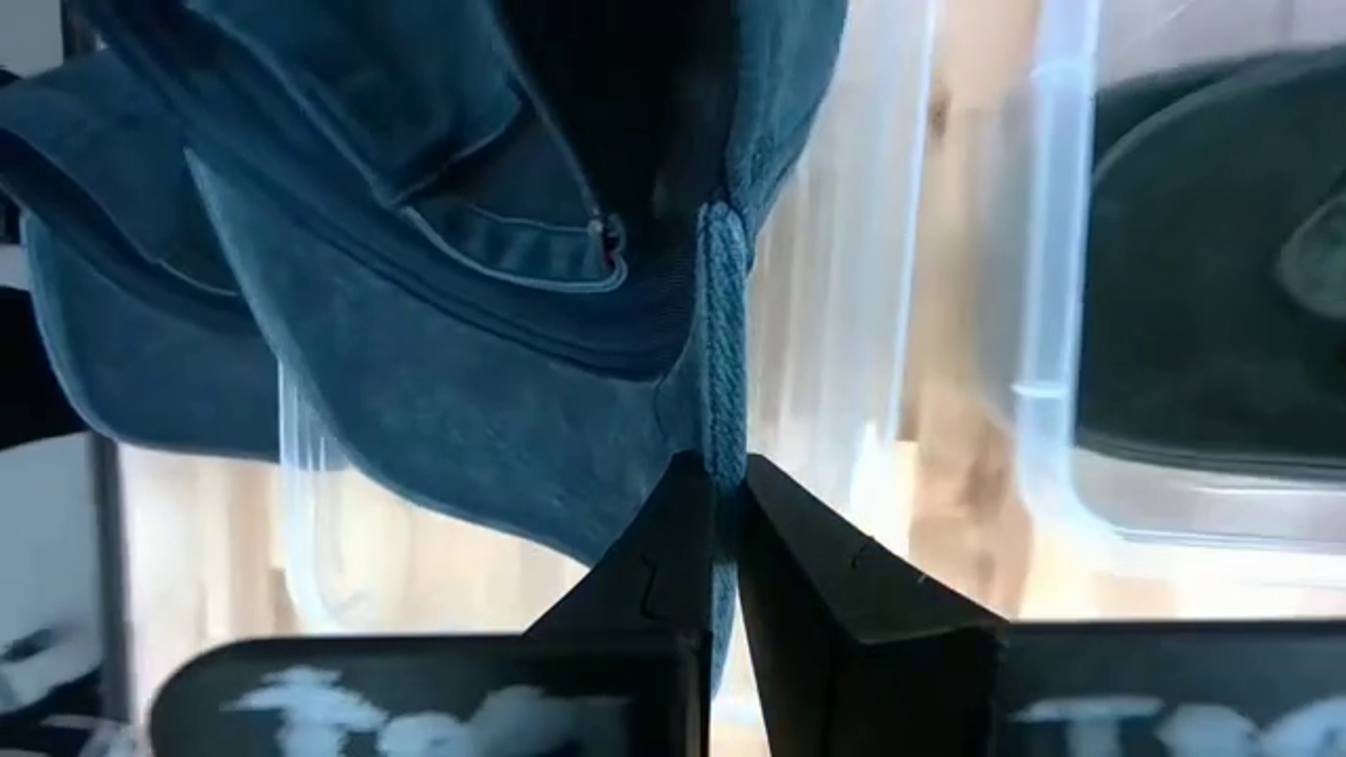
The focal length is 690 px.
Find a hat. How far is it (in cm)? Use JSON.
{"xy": [160, 356], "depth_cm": 34.9}
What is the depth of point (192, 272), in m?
0.350
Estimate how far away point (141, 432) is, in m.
0.351
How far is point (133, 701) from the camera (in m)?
0.424
